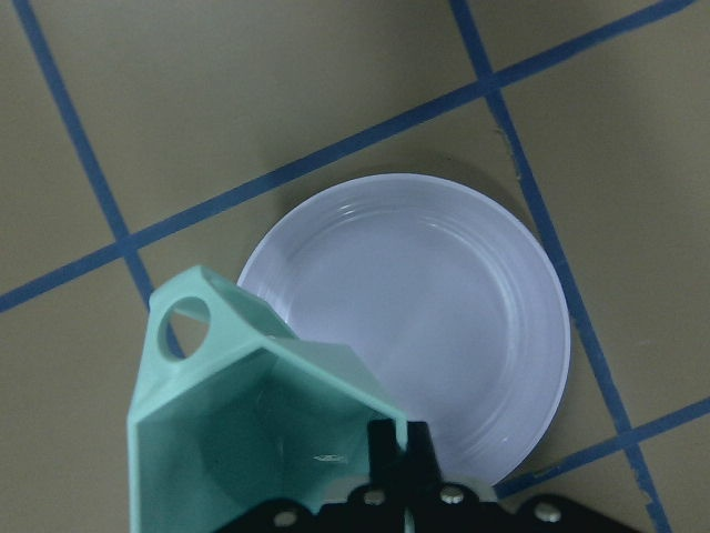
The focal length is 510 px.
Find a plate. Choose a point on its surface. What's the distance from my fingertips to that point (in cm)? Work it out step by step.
Where the fingertips would meet: pixel (397, 453), depth ≈ 16.0 cm
Plate: pixel (407, 269), depth ≈ 31.5 cm
Ahead = object depth - fingertip depth = 31.5 - 16.0 = 15.5 cm
Right of the fingertips ≈ 1.8 cm
Down from the fingertips ≈ -5.7 cm
Total distance = √(ahead² + right² + down²) = √(15.5² + 1.8² + (-5.7)²) = 16.6 cm
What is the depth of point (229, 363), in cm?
15.8
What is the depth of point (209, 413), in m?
0.185
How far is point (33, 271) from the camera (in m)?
0.323
